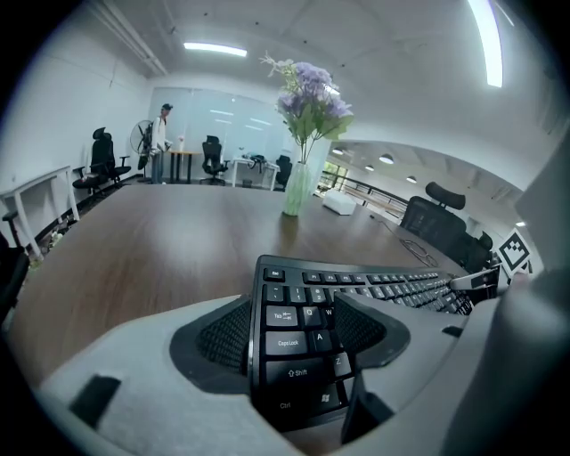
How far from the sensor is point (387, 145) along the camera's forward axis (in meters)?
2.72

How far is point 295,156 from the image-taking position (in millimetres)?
3805

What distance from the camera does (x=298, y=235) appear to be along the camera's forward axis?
26.0cm

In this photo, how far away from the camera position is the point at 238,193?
0.39 metres

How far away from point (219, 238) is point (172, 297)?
0.11 meters

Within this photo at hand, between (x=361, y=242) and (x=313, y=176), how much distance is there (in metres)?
4.64

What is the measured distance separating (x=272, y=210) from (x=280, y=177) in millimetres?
3393

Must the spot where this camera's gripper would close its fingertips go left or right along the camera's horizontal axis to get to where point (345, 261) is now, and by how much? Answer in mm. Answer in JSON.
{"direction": "right", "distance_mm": 89}

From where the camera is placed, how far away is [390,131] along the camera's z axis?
2.25 meters

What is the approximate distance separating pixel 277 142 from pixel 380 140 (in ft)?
8.82

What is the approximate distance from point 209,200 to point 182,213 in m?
0.09

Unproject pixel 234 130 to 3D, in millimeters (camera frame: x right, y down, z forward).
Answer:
(-1384, -2482, 2861)

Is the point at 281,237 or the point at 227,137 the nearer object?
the point at 281,237

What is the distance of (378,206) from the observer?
1.83 meters

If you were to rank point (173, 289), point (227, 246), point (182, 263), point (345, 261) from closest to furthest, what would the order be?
point (173, 289)
point (182, 263)
point (227, 246)
point (345, 261)

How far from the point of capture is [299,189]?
29.0cm

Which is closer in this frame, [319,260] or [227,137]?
[319,260]

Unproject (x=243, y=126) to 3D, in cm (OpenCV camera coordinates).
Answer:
(-116.5, -261.4, 288.0)

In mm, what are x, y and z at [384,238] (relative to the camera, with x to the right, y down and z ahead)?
(301, 34, 375)

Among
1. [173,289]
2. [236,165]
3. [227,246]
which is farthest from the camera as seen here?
[236,165]

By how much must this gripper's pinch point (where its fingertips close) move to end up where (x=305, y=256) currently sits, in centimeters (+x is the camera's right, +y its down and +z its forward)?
(1.7, -0.9, 9.7)

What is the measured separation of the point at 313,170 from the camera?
4.47m

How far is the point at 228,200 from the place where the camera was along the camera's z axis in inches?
12.70

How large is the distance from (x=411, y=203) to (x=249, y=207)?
4.205 feet

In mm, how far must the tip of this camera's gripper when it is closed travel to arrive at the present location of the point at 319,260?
103

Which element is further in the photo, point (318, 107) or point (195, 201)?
point (195, 201)
